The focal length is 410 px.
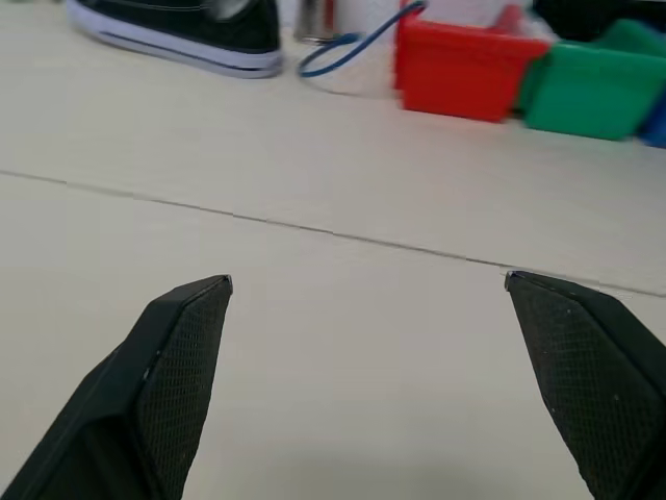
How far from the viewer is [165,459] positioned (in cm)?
6.6

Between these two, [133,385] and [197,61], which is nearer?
[133,385]

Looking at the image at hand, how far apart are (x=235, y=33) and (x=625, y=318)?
458mm

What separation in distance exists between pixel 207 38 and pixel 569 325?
461 mm

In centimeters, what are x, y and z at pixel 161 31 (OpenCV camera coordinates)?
(-18.0, -23.2, 43.4)

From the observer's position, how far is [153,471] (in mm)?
62

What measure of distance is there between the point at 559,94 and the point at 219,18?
1.188 ft

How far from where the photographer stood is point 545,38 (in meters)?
0.382

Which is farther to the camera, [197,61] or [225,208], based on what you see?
[197,61]

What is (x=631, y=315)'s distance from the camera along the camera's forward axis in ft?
0.231

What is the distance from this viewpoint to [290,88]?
432 millimetres

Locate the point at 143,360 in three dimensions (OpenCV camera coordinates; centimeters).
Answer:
(-2.9, 1.8, 6.4)

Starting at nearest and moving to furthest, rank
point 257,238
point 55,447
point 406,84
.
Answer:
point 55,447
point 257,238
point 406,84

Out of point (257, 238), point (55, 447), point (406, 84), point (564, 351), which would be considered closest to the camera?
point (55, 447)

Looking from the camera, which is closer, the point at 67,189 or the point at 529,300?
the point at 529,300

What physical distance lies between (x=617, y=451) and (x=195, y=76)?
456 mm

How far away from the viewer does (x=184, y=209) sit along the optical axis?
9.99 inches

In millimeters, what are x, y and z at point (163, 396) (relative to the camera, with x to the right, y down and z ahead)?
(-27, 24, 65)

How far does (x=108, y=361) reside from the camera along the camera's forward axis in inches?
2.54

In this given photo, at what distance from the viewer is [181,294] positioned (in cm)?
8.2

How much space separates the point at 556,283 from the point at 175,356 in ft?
0.248

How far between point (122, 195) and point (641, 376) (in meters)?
0.271

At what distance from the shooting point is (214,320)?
3.58 inches
